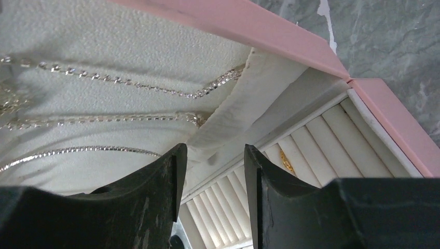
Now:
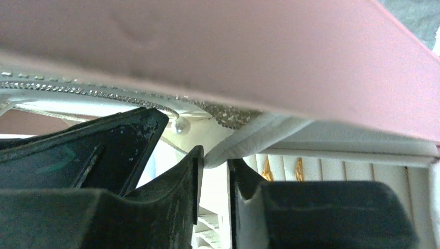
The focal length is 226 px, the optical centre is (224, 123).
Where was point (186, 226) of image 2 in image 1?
on the gripper
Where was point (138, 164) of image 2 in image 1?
moved
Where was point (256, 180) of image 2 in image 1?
on the gripper
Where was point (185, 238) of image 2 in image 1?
on the gripper
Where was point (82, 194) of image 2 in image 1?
on the gripper
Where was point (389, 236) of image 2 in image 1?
on the gripper
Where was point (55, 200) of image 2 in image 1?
on the gripper
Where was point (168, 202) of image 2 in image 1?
on the gripper
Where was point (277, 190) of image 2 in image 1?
on the gripper
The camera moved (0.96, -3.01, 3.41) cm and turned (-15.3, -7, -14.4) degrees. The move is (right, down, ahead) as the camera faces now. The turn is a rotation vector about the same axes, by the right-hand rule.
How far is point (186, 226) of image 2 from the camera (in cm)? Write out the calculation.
Same point in image 1: it moves with the camera, so can't triangulate
Estimated depth ≈ 8.8 cm
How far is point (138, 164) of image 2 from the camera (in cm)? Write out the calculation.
Same point in image 1: it moved, so can't triangulate
Estimated depth ≈ 11.7 cm
